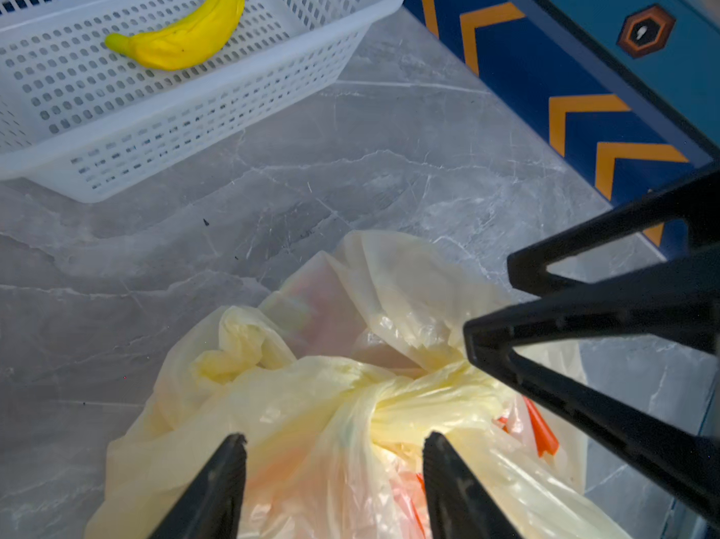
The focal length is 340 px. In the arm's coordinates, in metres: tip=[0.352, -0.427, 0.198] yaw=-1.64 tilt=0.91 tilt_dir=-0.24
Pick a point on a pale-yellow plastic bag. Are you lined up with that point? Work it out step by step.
Pale-yellow plastic bag: pixel (335, 373)
Where the gripper would land if lowered vertically: (310, 447)
Offset right in the image: about 0.010 m
Offset up in the image: about 0.026 m
Image right, in the arm's axes = (cos(yaw), sin(yaw)) = (cos(-1.64), sin(-1.64)) = (-0.069, -0.998)
Image up, in the arm's axes = (-sin(yaw), cos(yaw)) = (0.998, -0.069)
Move = offset right * image right + offset up * image up = 0.010 * (-0.069, -0.998) + 0.026 * (0.998, -0.069) = (0.025, -0.012) m
Target = tip + move = (0.352, -0.427) + (0.025, -0.012) = (0.377, -0.439) m
Length of the move = sqrt(0.025^2 + (-0.012)^2) = 0.028 m
Lined up (within 0.02 m)? 0.028 >= 0.02, so no
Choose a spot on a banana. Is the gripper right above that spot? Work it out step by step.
Banana: pixel (175, 48)
Where the gripper would land if lowered vertically: (310, 447)
Offset right in the image: about -0.117 m
Offset up in the image: about 0.304 m
Image right, in the arm's axes = (cos(yaw), sin(yaw)) = (cos(-1.64), sin(-1.64)) = (-0.069, -0.998)
Image up, in the arm's axes = (-sin(yaw), cos(yaw)) = (0.998, -0.069)
Move = offset right * image right + offset up * image up = -0.117 * (-0.069, -0.998) + 0.304 * (0.998, -0.069) = (0.311, 0.096) m
Target = tip + move = (0.352, -0.427) + (0.311, 0.096) = (0.663, -0.331) m
Length of the move = sqrt(0.311^2 + 0.096^2) = 0.325 m
Lined up (within 0.02 m)? 0.325 >= 0.02, so no
